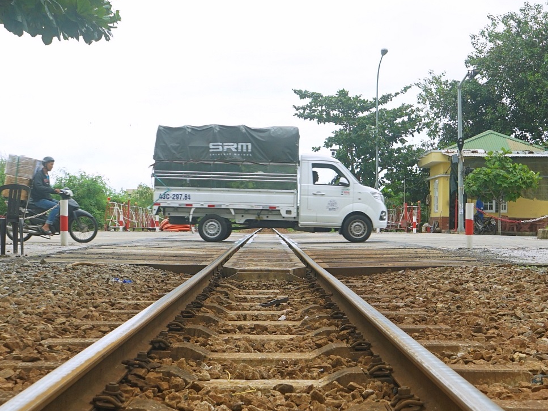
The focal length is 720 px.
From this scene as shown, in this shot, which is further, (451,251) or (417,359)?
(451,251)

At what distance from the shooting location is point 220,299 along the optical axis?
17.6 feet

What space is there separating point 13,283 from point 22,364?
3.17m

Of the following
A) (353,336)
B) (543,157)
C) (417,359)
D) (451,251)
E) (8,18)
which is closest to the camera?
(417,359)

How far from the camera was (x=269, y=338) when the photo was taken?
383 cm

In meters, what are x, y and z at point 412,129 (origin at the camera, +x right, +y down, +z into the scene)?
(7.59, -4.14, 39.43)

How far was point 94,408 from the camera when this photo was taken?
7.79 feet

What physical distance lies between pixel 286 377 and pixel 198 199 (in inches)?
535

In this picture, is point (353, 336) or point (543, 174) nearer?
point (353, 336)

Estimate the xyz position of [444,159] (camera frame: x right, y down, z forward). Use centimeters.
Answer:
(770, -209, 3261)

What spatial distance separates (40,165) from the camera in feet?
41.8

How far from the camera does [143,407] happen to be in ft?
7.73

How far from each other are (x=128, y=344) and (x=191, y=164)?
13.9 metres

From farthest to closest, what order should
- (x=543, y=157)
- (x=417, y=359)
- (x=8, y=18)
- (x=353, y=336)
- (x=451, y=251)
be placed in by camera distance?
(x=543, y=157) → (x=451, y=251) → (x=8, y=18) → (x=353, y=336) → (x=417, y=359)

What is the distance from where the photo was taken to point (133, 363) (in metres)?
2.98

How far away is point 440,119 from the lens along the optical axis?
132 ft

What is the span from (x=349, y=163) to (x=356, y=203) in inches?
893

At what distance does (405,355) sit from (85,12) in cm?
525

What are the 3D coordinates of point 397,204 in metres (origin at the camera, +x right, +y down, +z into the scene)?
(6.92, -0.05, 40.26)

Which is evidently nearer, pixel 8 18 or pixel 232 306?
pixel 232 306

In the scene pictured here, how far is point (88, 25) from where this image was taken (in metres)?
7.05

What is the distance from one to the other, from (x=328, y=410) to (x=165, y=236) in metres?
18.1

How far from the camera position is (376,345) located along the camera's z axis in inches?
133
